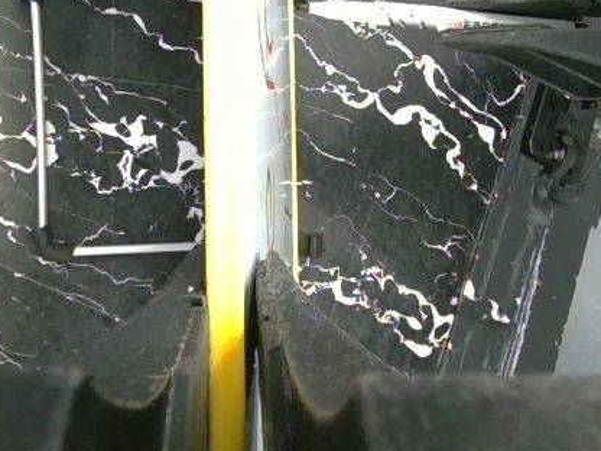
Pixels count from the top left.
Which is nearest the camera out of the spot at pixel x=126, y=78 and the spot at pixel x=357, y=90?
spot at pixel x=126, y=78
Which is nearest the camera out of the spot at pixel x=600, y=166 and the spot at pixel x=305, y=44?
spot at pixel x=305, y=44
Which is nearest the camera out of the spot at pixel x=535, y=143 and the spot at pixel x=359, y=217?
spot at pixel x=359, y=217
